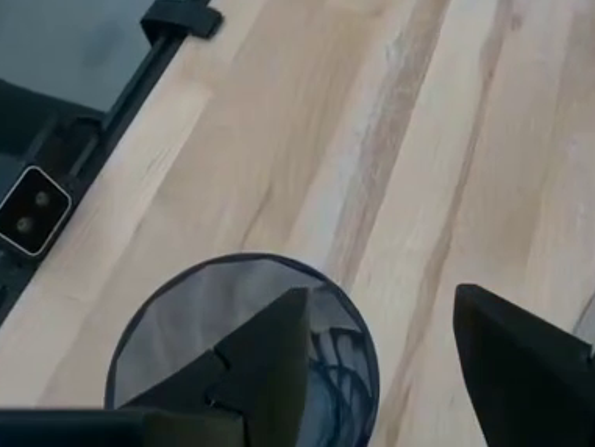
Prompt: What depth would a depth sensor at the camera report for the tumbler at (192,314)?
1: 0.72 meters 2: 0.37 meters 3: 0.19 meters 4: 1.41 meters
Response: 3

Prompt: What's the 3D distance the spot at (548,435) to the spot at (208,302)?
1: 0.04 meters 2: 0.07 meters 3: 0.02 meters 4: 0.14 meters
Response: 4

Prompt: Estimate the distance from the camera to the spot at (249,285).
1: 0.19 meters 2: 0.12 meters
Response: 1

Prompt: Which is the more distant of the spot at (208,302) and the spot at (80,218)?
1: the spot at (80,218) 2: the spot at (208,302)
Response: 1

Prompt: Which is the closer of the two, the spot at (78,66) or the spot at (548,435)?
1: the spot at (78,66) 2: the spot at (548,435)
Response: 2

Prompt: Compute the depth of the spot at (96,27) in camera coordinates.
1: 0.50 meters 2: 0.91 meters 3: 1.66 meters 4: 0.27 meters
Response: 3

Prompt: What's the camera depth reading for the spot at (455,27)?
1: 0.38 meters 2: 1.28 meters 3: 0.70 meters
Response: 1

